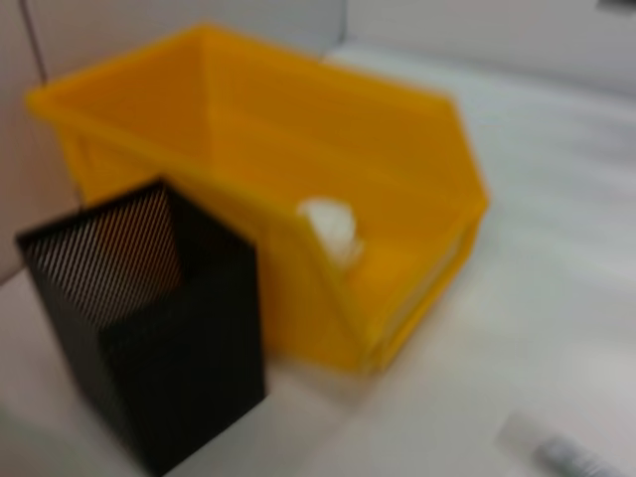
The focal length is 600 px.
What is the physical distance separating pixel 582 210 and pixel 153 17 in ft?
1.099

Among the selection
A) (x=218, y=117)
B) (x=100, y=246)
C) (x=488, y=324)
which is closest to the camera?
(x=100, y=246)

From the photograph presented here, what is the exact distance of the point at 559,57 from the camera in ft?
2.027

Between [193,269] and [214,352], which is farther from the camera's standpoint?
[193,269]

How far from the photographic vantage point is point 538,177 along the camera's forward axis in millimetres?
484

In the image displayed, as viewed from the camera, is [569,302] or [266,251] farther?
[569,302]

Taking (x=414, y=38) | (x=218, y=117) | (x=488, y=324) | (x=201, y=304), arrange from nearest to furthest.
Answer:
(x=201, y=304)
(x=488, y=324)
(x=218, y=117)
(x=414, y=38)

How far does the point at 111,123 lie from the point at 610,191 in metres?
0.365

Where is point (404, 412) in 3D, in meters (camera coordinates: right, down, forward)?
(0.048, 0.088, 0.313)

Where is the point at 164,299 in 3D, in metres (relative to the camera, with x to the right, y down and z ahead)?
(-0.054, 0.021, 0.225)

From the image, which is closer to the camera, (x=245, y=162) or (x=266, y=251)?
(x=266, y=251)

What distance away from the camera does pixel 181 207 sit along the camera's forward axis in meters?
0.282

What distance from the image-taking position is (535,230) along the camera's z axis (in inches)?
16.98

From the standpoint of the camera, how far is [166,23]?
42.8 cm

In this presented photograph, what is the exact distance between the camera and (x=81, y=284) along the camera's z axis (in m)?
0.282

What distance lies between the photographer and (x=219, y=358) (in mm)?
268

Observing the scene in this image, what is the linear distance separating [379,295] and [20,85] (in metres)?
0.240

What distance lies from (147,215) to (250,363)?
86 mm

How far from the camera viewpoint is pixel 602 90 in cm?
61.4

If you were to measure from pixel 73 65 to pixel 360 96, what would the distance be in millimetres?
175

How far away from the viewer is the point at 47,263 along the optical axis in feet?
0.862

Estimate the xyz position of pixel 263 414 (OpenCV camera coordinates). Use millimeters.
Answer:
(-24, 89, 312)

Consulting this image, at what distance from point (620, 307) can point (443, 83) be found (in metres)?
0.322
